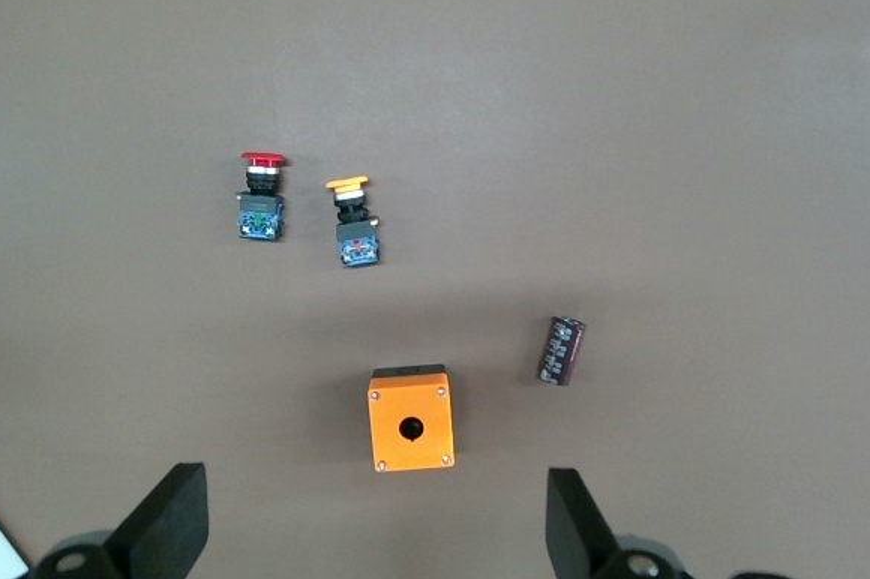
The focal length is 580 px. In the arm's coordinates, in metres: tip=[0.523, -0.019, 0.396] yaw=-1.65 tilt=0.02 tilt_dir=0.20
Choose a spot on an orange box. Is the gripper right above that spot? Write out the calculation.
Orange box: at (411, 419)
Spot straight below the gripper: (407, 292)
Error right in the picture ≈ 0.003 m
Error up in the picture ≈ -0.108 m
Picture right, in the arm's axes = (cos(yaw), sin(yaw)) = (cos(-1.65), sin(-1.65)) = (-0.079, -0.997)
Picture up, in the arm's axes = (-sin(yaw), cos(yaw)) = (0.997, -0.079)
Move = error right · picture right + error up · picture up = 0.003 · (-0.079, -0.997) + (-0.108) · (0.997, -0.079) = (-0.108, 0.006) m
Goal = tip + move = (0.523, -0.019) + (-0.108, 0.006) = (0.415, -0.013) m
Distance to move = √((-0.108)² + 0.006²) = 0.108 m
Lined up (within 0.02 m)? 0.108 ≥ 0.02, so no
